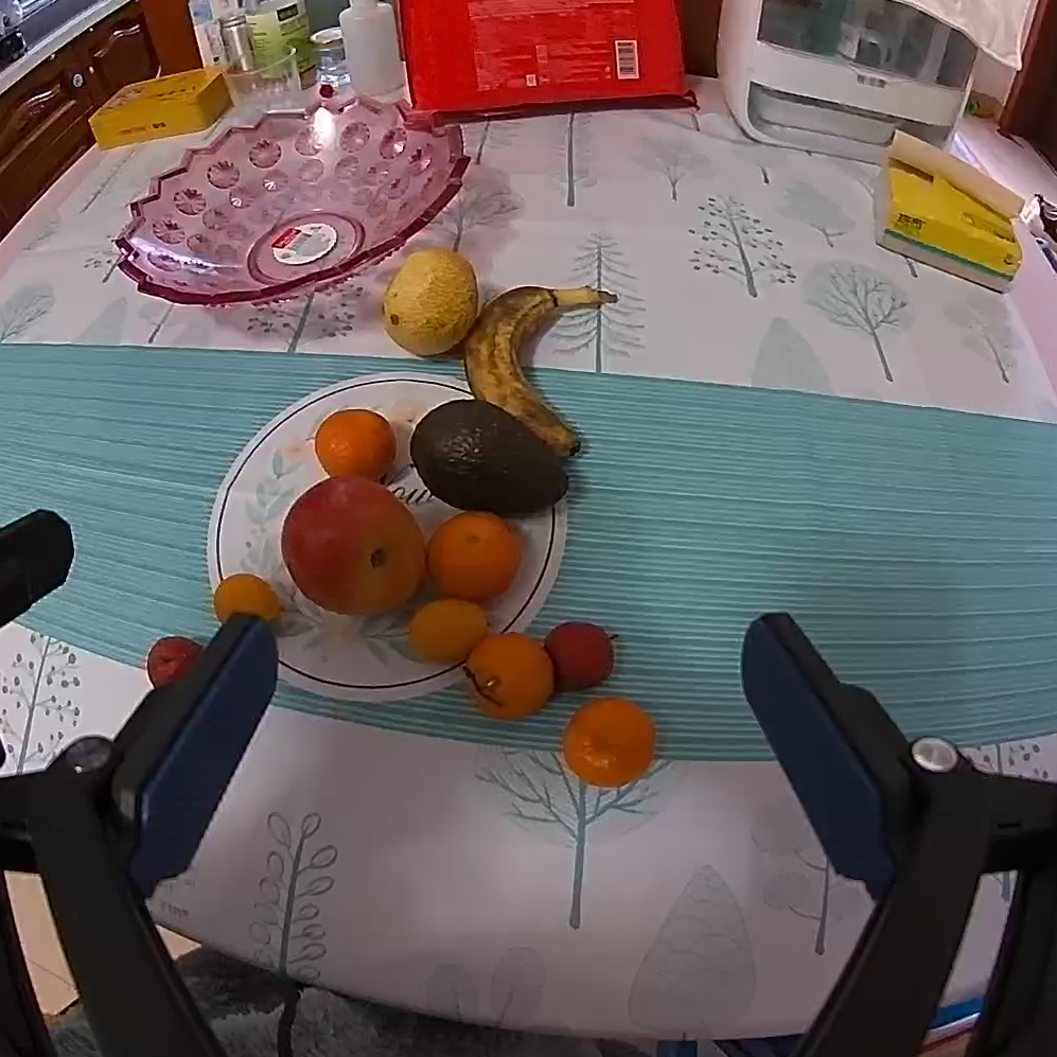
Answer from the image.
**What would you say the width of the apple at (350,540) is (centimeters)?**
6.8

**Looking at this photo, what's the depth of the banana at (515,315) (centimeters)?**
40.0

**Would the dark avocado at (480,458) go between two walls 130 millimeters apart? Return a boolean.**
True

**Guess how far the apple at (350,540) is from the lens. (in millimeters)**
284

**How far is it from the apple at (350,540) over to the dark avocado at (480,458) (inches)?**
3.1

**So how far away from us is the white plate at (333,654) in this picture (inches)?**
12.1

